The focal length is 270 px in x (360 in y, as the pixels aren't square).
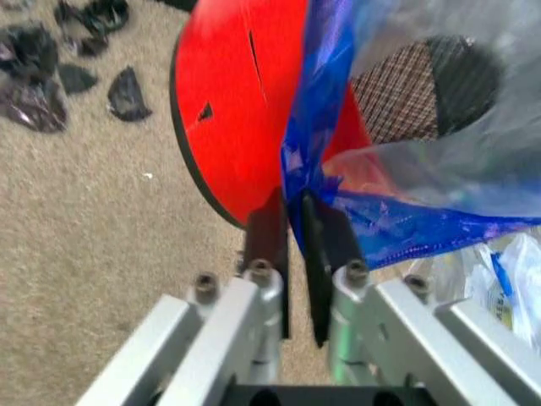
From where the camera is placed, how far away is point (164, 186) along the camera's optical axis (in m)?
0.387

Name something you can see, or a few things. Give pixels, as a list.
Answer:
- blue strip [317, 127]

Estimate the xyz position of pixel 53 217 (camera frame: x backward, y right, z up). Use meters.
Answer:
(-0.303, -0.244, -0.012)

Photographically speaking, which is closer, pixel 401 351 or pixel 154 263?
pixel 401 351

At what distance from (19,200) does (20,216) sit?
1.3cm

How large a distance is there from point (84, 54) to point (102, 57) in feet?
0.070

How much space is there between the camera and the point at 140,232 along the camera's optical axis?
0.351 meters

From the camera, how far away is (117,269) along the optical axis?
32.3cm

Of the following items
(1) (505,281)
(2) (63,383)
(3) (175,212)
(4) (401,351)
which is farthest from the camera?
(1) (505,281)

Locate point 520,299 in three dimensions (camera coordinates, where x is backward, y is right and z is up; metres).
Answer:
(-0.527, 0.480, -0.139)

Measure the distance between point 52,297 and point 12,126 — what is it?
0.156 m

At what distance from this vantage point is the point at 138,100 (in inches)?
15.61

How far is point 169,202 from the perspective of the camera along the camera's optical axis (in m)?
0.384

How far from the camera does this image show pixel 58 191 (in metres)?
0.314

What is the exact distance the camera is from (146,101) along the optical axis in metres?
0.409

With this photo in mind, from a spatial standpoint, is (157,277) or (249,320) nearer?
(249,320)

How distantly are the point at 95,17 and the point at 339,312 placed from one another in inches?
18.73

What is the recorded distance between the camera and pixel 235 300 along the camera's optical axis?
0.076 meters
